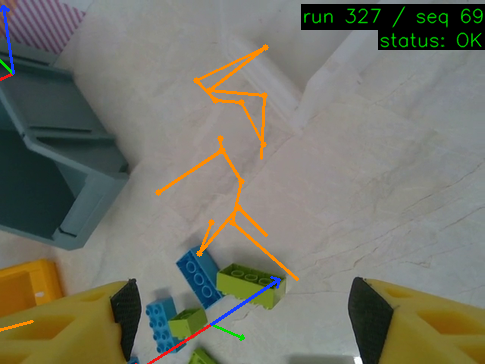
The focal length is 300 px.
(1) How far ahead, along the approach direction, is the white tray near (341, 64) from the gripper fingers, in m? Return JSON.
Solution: {"answer_m": 0.131}
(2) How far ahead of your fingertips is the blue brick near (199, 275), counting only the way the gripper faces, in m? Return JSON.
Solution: {"answer_m": 0.185}
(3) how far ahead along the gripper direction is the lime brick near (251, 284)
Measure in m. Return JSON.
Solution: {"answer_m": 0.144}
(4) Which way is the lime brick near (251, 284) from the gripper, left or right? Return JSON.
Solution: {"answer": "right"}
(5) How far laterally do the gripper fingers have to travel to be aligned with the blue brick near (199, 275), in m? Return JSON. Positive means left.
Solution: {"left_m": 0.046}
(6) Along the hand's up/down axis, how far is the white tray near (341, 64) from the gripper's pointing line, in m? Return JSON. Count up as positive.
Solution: {"up_m": 0.057}
